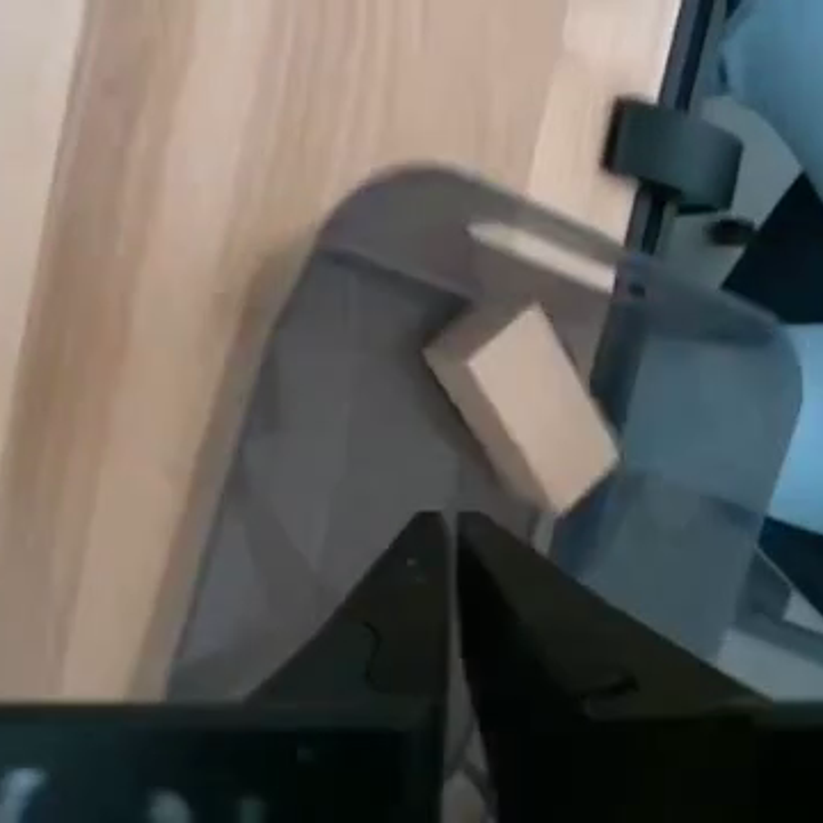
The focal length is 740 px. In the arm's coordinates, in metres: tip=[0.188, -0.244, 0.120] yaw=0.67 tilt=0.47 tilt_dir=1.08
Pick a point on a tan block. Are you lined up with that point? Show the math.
Tan block: pixel (529, 412)
Spot straight below the gripper: (238, 422)
Offset right in the picture ≈ 0.078 m
Offset up in the picture ≈ 0.002 m
Picture right, in the arm's axes = (cos(yaw), sin(yaw)) = (cos(0.67), sin(0.67)) = (0.784, 0.621)
Picture up, in the arm's axes = (-sin(yaw), cos(yaw)) = (-0.621, 0.784)
Move = offset right · picture right + offset up · picture up = 0.078 · (0.784, 0.621) + 0.002 · (-0.621, 0.784) = (0.060, 0.050) m
Goal = tip + move = (0.188, -0.244) + (0.060, 0.050) = (0.248, -0.194) m
Length of the move = √(0.060² + 0.050²) = 0.078 m
Lined up (within 0.02 m)? 0.078 ≥ 0.02, so no
